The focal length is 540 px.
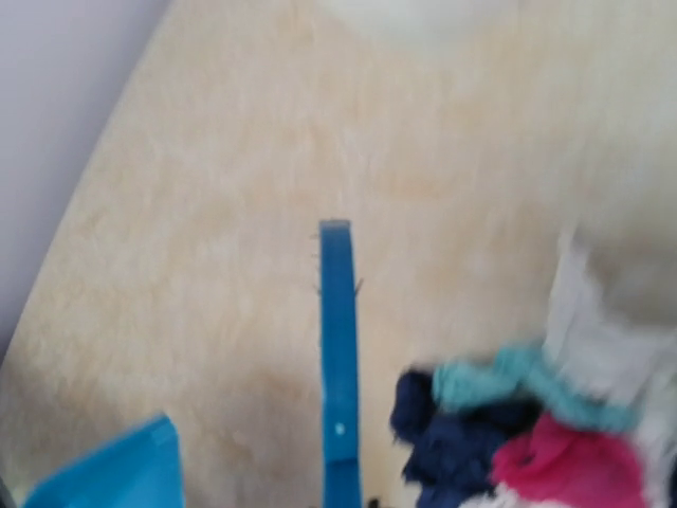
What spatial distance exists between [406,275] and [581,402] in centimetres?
13.1

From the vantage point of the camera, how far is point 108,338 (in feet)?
1.569

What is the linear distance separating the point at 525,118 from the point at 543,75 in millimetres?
32

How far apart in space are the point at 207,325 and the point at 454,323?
19.8 centimetres

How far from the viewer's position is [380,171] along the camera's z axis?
1.176 feet

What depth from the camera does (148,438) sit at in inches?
9.56

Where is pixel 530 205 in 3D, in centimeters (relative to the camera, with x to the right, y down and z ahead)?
(10.8, -2.6, 28.5)

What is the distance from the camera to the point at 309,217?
382mm

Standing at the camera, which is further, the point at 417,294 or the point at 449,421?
the point at 417,294

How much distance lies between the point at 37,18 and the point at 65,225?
11.06 inches

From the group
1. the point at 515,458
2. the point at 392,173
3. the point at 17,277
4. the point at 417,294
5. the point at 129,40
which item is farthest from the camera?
the point at 129,40

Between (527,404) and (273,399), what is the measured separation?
0.535 feet

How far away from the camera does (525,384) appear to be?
24.1 cm

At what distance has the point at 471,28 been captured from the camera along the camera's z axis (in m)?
0.358

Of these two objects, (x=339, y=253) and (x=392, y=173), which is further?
(x=392, y=173)

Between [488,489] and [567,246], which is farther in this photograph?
[567,246]

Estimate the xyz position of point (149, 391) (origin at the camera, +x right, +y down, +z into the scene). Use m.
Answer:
(-0.148, 0.110, 0.414)

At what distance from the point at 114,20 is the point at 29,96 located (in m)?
0.172

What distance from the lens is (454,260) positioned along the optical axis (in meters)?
0.301

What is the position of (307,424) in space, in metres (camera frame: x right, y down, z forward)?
(-0.016, 0.102, 0.315)

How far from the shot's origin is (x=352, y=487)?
0.342 ft

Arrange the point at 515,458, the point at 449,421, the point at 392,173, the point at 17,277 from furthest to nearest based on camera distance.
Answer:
the point at 17,277 > the point at 392,173 > the point at 449,421 > the point at 515,458

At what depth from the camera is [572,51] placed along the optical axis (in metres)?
0.302
